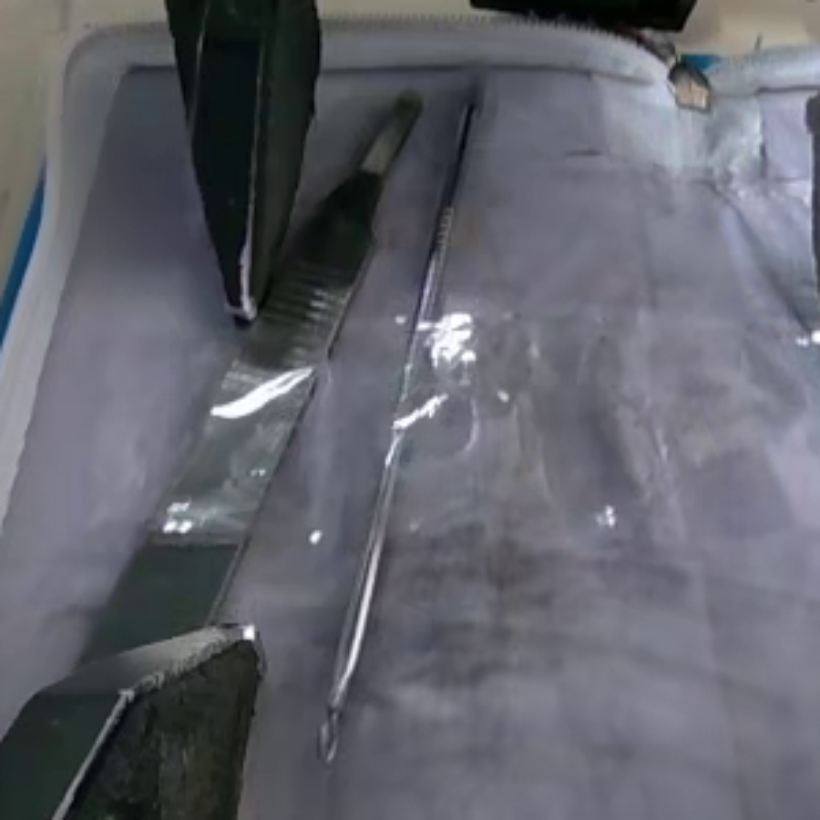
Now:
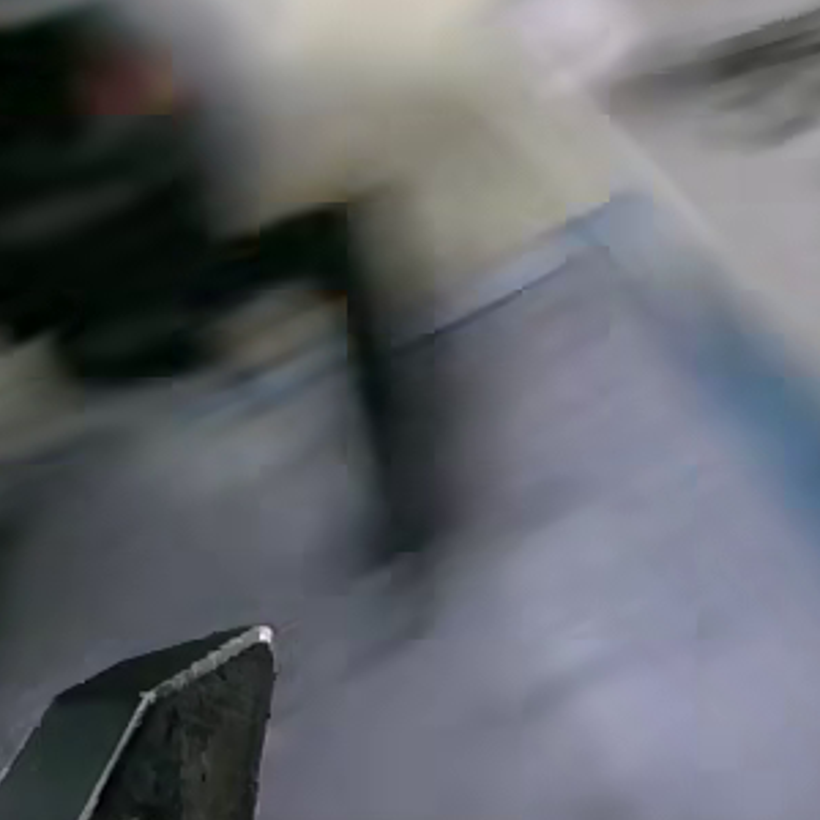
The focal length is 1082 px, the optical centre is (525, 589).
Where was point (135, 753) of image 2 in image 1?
on the gripper
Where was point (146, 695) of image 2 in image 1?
on the gripper
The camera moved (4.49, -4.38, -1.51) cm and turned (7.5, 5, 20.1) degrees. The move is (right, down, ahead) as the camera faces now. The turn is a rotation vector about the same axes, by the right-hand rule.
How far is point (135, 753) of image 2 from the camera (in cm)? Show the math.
Same point in image 1: it moves with the camera, so can't triangulate
Depth ≈ 6.8 cm
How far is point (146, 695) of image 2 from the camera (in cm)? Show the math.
Same point in image 1: it moves with the camera, so can't triangulate
Depth ≈ 7.1 cm
